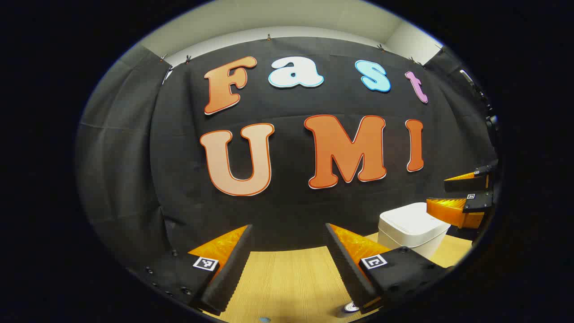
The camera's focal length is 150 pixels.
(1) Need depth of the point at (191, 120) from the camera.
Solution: Looks like 50.2 centimetres.
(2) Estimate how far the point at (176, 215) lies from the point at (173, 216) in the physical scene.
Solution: The distance is about 2.0 centimetres.
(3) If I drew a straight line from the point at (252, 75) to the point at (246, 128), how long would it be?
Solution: The distance is about 26.9 centimetres.
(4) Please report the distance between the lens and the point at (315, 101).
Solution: That's 46.9 centimetres.
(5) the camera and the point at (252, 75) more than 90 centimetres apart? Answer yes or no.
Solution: No.
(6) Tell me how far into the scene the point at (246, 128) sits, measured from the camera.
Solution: 48.5 centimetres from the camera.
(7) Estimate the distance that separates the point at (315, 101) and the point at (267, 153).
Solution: I get 27.6 centimetres.
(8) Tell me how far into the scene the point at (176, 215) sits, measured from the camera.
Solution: Its depth is about 47.6 centimetres.
